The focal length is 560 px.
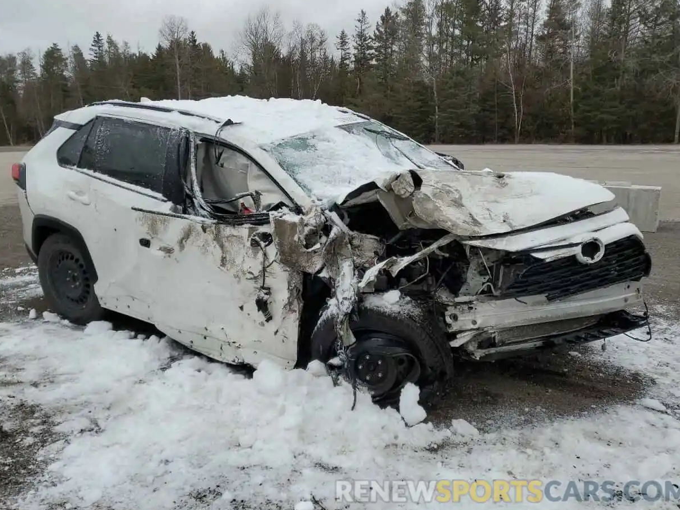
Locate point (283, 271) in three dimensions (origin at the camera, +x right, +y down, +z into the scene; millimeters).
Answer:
(-346, 101, 3481)

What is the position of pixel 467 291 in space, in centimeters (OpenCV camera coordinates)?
(73, 21, 324)

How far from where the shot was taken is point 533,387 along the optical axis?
3.87 m

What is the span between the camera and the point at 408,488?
281cm

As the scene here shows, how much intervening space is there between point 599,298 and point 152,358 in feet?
10.2

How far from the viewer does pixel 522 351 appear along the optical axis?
3345 mm

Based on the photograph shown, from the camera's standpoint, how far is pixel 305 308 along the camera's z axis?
3561 millimetres

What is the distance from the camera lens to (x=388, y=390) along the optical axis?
346 centimetres

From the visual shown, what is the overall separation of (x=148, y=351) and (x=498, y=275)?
2.67 meters

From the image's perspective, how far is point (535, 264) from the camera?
3.08m

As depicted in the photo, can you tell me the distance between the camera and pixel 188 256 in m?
3.82

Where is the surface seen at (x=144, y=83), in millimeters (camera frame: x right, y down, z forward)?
(-22872, -20020, 65962)

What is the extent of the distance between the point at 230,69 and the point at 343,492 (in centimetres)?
6969

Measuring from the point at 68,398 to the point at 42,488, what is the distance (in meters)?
0.95

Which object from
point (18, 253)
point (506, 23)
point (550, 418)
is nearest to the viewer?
point (550, 418)

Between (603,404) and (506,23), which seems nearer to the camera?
(603,404)

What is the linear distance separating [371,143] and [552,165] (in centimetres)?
1681

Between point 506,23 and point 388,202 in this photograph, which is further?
point 506,23

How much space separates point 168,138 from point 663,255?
6.40 m

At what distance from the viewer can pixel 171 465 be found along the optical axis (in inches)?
119

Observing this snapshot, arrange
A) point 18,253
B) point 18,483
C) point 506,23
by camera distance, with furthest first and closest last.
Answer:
point 506,23, point 18,253, point 18,483

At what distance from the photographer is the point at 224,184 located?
4.11m

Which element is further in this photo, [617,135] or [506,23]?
[506,23]
